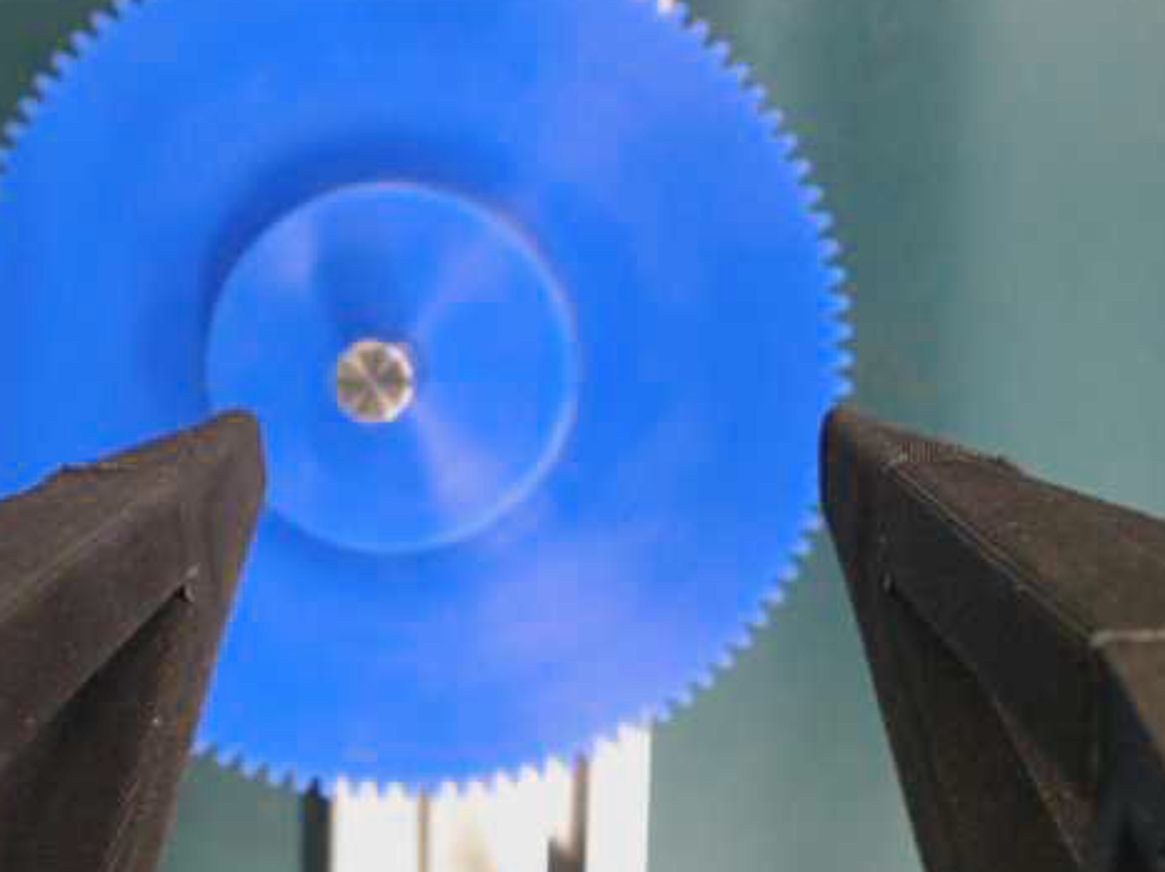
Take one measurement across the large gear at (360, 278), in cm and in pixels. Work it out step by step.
Actual size ≈ 14.9 cm
Edge pixels: (117, 3), (710, 673)
Apparent size = √((710 − 117)² + (673 − 3)²) = 895 px
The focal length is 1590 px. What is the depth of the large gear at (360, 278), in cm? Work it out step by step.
Depth = focal length × actual size / apparent size = 1590 × 14.9 / 895 = 26.5 cm
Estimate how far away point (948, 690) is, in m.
0.137
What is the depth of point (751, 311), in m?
0.263
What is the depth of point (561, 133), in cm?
26.0
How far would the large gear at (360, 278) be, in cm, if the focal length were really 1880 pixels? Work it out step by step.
Depth = focal length × actual size / apparent size = 1880 × 14.9 / 895 = 31.3 cm
